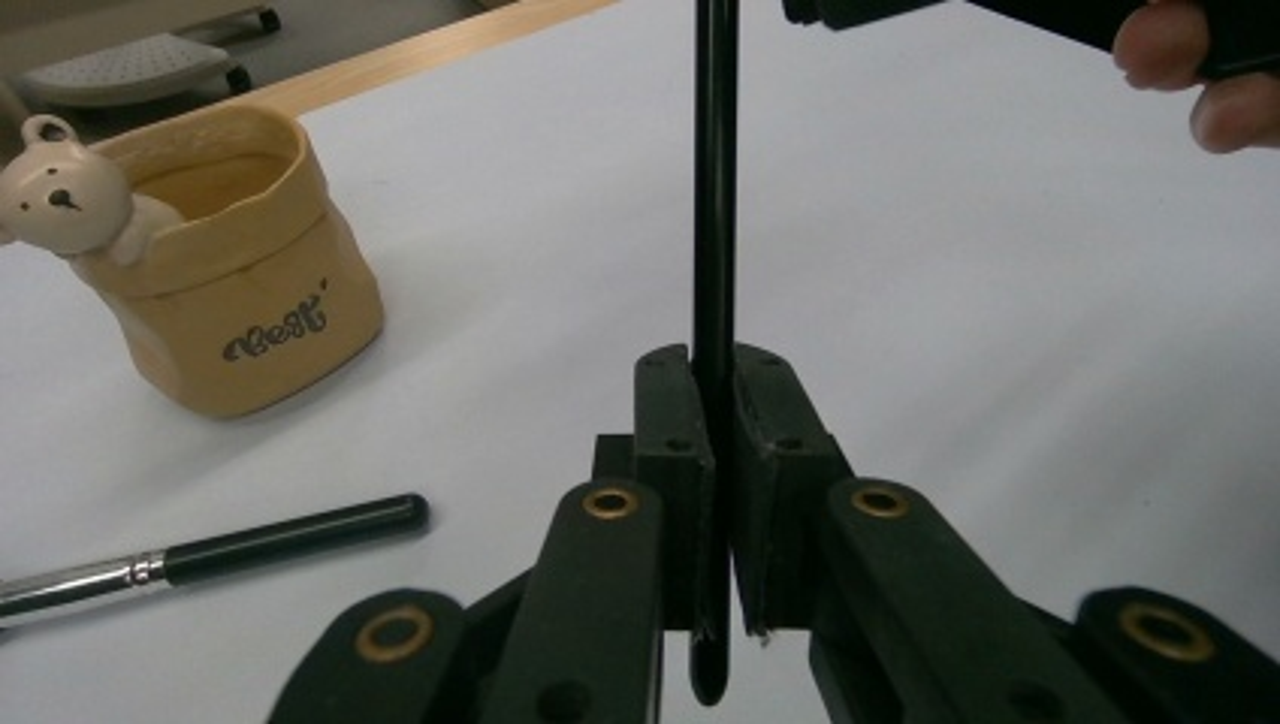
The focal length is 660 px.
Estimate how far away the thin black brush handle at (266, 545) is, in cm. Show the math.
Actual span ≈ 7.4 cm
Edge pixels: (168, 567), (427, 509)
Apparent span = √((427 − 168)² + (567 − 509)²) = 265 px
Depth = focal length × actual span / apparent span = 660 × 7.4 / 265 = 18.4 cm
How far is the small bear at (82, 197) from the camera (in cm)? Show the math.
Actual span ≈ 2.6 cm
Edge pixels: (44, 246), (110, 163)
Apparent span = √((110 − 44)² + (246 − 163)²) = 106 px
Depth = focal length × actual span / apparent span = 660 × 2.6 / 106 = 16.2 cm
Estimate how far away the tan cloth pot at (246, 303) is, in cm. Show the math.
Actual span ≈ 9.8 cm
Edge pixels: (155, 128), (284, 398)
Apparent span = √((284 − 155)² + (398 − 128)²) = 299 px
Depth = focal length × actual span / apparent span = 660 × 9.8 / 299 = 21.6 cm
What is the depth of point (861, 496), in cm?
6.6
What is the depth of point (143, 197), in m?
0.181
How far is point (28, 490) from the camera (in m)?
0.219
